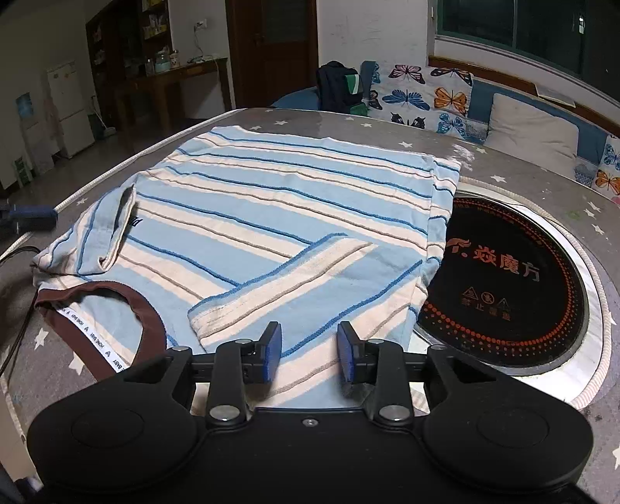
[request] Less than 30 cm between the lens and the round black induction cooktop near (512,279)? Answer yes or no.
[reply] Yes.
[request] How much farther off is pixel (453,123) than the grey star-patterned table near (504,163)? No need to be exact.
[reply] 93 cm.
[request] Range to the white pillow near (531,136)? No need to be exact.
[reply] 111 cm.
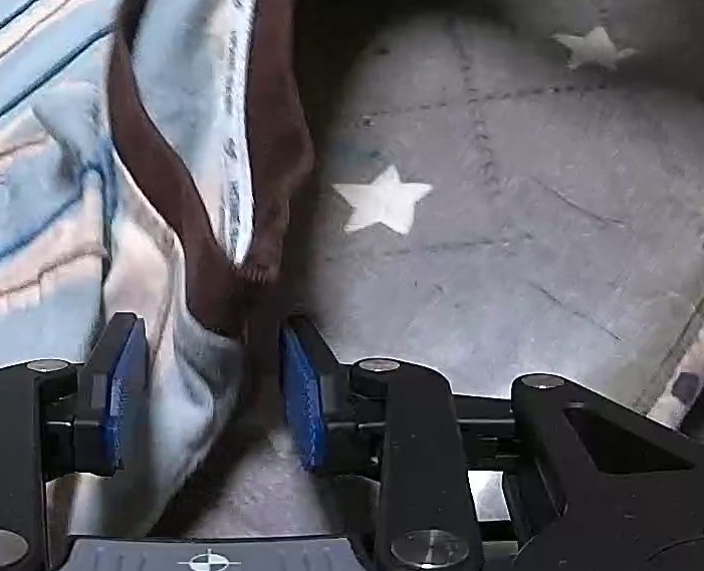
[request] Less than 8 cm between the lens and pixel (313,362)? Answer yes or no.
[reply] No.
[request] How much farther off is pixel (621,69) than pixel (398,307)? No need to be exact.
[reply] 3 cm.
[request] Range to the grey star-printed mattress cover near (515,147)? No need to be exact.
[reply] 20 cm.
